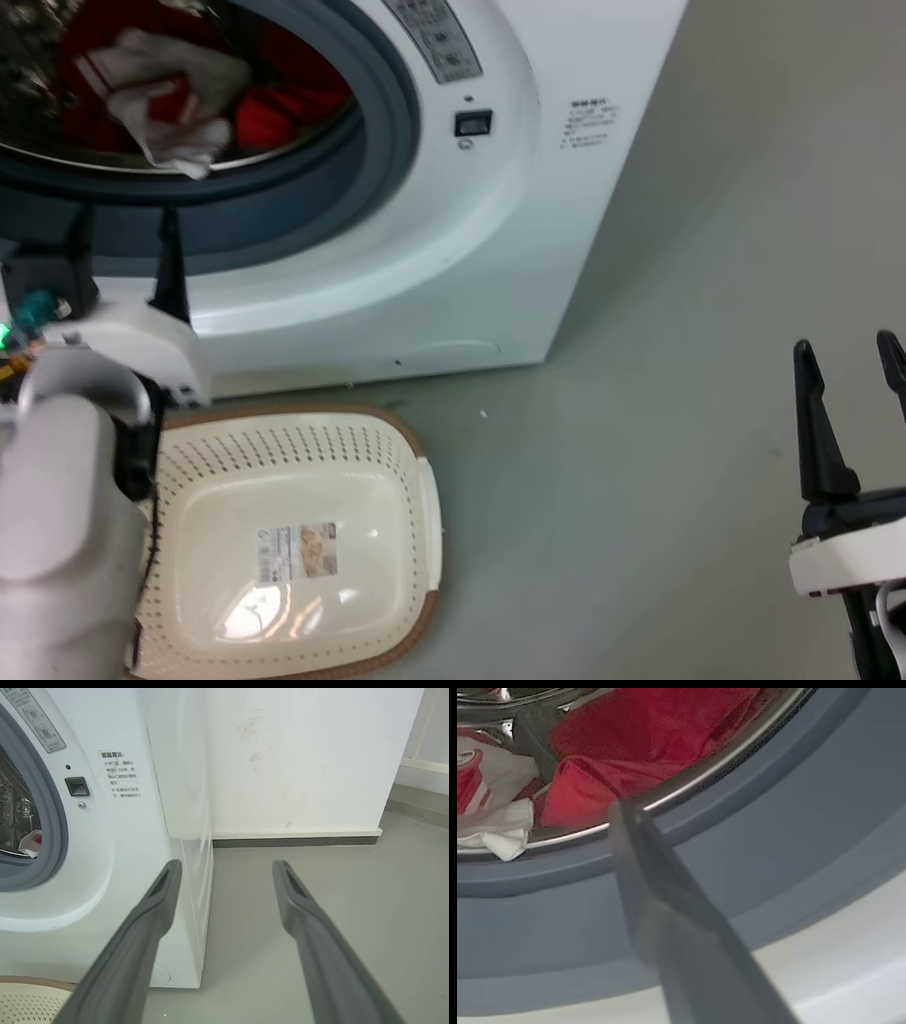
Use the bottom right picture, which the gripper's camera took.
the point at [634, 1023] observed depth ... 11.2 in.
the point at [545, 1002] depth from viewpoint ... 9.2 in.
more remote of the point at [457, 777] and the point at [487, 693] ... The point at [487, 693].
straight-line distance the point at [545, 1002] to the point at [487, 693] ... 16.0 in.
the point at [871, 797] camera range ... 8.1 in.
farther object (the point at [650, 708] | the point at [555, 864]) ... The point at [650, 708].
